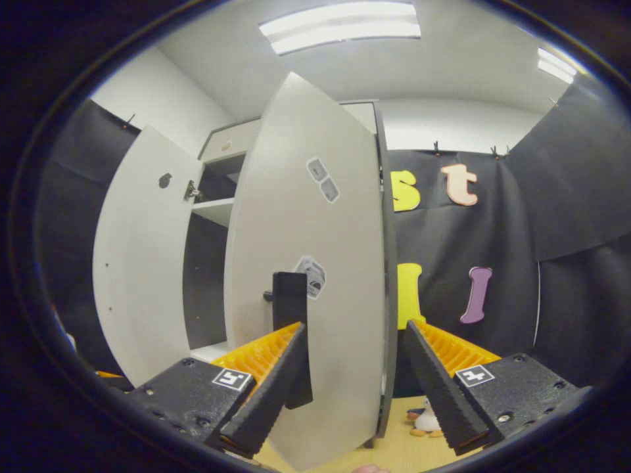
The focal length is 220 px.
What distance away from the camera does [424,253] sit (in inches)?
29.15

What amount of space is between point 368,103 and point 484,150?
965 millimetres

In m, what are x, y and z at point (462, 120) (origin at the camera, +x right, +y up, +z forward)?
(0.982, 0.957, 0.996)

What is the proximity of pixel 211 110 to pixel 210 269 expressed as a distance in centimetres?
184.0

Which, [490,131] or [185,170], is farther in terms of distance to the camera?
[490,131]

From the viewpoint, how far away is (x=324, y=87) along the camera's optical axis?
4.524 ft

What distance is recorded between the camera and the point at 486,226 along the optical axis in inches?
27.14

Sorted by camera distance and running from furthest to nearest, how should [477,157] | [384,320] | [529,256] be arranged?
[477,157] → [529,256] → [384,320]

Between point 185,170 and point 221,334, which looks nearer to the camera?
point 185,170

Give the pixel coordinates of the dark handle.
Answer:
(288, 308)

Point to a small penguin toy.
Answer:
(426,420)

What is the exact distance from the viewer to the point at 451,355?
7.6cm

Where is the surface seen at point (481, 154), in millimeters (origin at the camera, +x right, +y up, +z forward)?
(893, 537, 814)

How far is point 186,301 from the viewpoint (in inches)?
18.18

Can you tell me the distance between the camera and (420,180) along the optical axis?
0.887 meters

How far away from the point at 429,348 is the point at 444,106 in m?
1.831

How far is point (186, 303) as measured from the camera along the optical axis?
46.3 cm

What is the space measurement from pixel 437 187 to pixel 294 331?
96.7cm

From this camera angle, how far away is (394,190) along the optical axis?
0.899 meters
